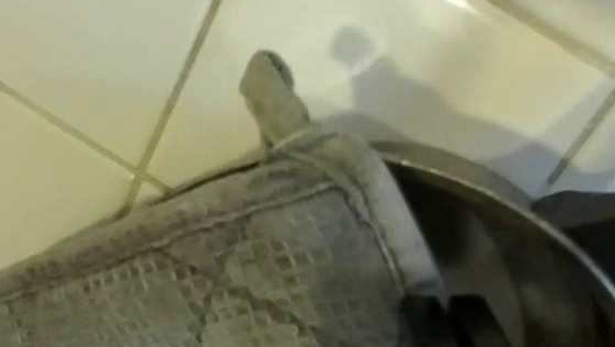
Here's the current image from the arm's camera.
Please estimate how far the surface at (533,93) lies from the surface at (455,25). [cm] 2.9 centimetres
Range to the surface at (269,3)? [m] 0.247 metres
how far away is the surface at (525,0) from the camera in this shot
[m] 0.226 metres
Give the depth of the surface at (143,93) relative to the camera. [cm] 26.8 centimetres
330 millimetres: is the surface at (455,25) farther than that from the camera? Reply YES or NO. NO
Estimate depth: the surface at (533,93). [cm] 23.2 centimetres
